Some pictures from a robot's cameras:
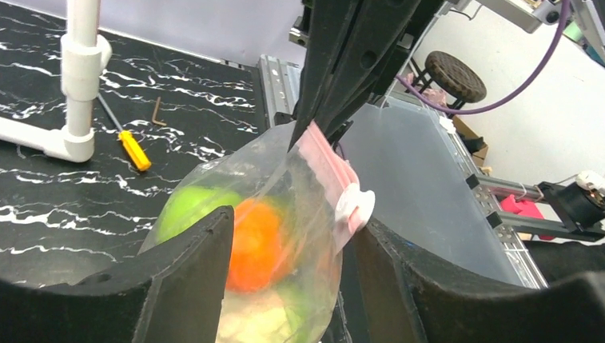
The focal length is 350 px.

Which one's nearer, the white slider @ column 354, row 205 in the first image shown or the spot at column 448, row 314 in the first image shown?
The spot at column 448, row 314 in the first image shown.
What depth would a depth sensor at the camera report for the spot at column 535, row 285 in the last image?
698mm.
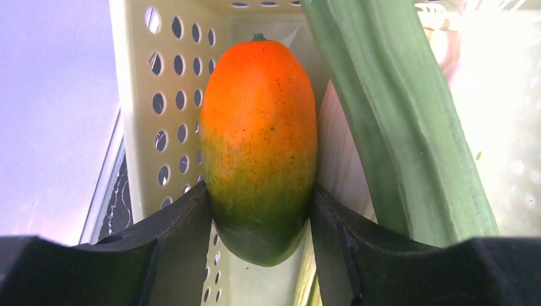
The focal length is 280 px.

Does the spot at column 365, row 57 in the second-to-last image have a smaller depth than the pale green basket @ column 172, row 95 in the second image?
No.
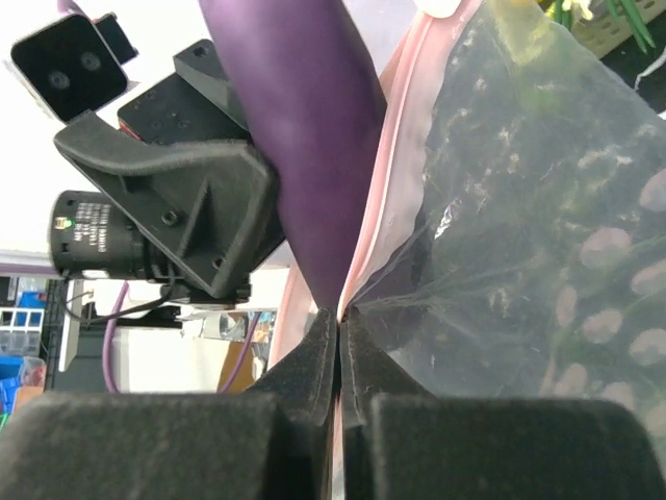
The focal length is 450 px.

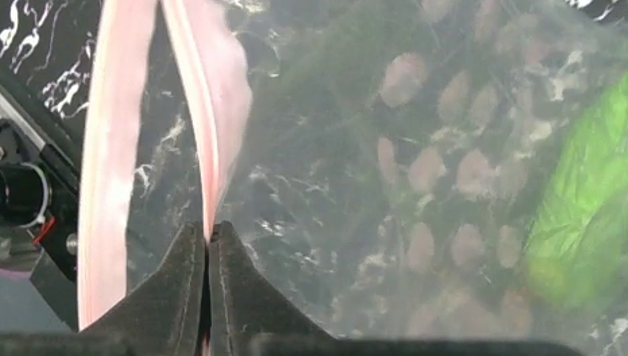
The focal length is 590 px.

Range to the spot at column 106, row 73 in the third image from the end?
183mm.
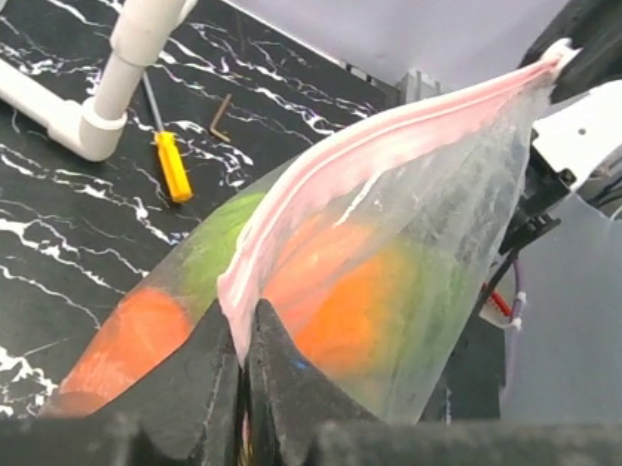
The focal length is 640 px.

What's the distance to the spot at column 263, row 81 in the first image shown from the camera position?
735mm.
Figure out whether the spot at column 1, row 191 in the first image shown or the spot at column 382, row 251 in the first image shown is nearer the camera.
The spot at column 382, row 251 in the first image shown.
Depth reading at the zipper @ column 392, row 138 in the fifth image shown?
177mm.
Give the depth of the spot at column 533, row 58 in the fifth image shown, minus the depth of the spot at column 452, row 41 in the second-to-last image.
-169mm.
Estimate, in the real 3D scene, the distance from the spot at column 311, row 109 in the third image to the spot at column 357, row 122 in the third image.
15mm.
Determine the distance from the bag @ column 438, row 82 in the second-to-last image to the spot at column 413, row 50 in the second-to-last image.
30mm.
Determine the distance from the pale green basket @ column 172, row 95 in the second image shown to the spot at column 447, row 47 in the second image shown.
135mm.
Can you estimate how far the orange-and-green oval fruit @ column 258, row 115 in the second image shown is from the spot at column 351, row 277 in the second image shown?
63mm.
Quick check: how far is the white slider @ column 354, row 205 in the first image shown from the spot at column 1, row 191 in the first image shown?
431mm.
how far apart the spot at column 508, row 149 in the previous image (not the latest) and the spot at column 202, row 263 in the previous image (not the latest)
333mm.
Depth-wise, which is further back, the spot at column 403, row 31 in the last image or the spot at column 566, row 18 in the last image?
The spot at column 403, row 31 in the last image.
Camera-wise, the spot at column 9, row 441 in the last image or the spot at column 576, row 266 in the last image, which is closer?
The spot at column 9, row 441 in the last image.
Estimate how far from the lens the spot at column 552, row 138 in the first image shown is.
2064mm.
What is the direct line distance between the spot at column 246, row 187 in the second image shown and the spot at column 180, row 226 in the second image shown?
33mm.
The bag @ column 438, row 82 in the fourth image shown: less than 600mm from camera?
Yes.
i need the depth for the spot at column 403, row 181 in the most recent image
190mm.
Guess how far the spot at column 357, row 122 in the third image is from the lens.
138mm.
